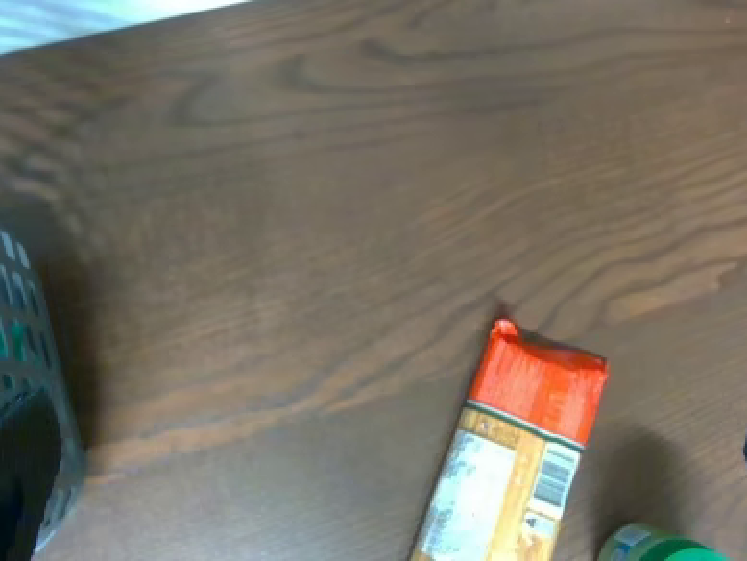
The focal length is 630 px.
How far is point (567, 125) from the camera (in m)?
0.52
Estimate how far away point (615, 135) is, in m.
0.52
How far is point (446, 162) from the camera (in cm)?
50.8
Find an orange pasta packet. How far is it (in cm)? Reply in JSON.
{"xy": [494, 515], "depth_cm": 40.3}
